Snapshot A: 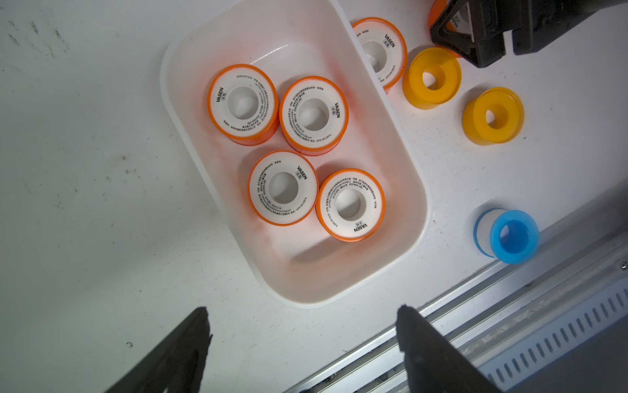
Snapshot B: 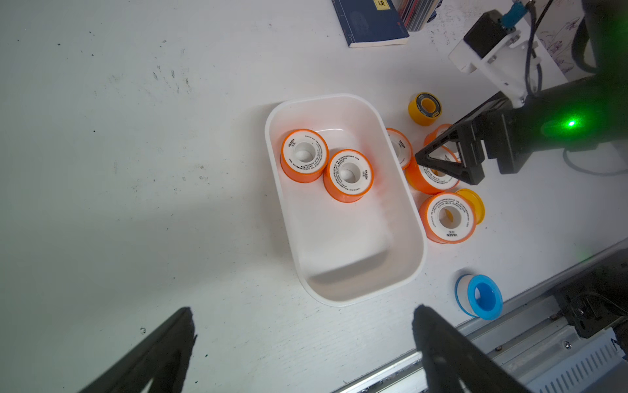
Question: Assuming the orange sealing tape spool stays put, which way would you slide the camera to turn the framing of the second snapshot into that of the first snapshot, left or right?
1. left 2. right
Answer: 2.

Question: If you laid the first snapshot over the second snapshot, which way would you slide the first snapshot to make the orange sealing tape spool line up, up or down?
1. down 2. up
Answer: 1.

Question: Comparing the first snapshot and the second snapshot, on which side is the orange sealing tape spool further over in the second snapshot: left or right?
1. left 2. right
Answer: 2.

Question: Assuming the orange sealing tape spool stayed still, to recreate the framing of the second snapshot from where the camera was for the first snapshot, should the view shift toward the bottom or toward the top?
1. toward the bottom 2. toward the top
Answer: 2.

